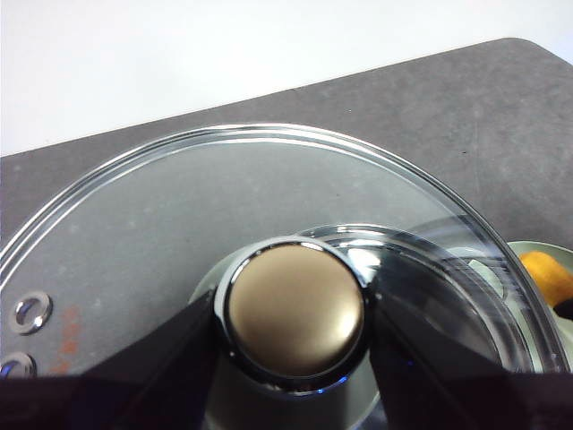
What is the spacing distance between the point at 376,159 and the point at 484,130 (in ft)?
1.99

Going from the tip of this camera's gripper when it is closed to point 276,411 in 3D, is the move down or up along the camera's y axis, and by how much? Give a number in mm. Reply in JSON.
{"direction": "down", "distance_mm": 26}

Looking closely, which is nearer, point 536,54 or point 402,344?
point 402,344

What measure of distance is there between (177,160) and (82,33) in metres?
0.52

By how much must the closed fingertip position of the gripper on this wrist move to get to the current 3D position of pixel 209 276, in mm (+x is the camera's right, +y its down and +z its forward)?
(-31, -4, 19)

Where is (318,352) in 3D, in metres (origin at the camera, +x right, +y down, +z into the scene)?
(0.006, 0.034, 0.101)

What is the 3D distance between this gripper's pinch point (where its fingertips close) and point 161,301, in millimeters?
61

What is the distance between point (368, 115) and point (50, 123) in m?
0.53

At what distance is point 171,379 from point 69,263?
105 mm

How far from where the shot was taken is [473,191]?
61.1 cm

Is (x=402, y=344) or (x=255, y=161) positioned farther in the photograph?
(x=255, y=161)

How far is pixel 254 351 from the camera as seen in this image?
0.10 m

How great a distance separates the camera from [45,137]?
662mm

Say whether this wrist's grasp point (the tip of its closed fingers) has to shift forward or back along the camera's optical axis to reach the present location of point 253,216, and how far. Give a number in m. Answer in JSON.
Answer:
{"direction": "forward", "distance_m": 0.049}

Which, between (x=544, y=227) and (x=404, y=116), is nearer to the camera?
(x=544, y=227)

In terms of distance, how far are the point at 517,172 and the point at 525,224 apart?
11.0 cm

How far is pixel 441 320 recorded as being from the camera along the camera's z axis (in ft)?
0.53

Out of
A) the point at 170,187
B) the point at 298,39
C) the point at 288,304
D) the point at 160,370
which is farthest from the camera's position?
the point at 298,39

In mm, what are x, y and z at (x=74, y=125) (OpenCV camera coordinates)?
(-357, -147, 668)

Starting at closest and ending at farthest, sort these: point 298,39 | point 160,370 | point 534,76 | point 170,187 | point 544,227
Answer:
point 160,370, point 170,187, point 544,227, point 298,39, point 534,76

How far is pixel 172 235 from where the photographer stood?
175 mm

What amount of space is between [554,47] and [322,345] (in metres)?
1.18

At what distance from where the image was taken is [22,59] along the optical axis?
0.57 meters

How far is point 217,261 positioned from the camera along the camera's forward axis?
0.560 feet

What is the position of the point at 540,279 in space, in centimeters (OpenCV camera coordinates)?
(27.7, 7.2, 45.9)

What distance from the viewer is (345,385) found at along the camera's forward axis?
0.376 feet

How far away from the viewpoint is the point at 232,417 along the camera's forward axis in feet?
0.37
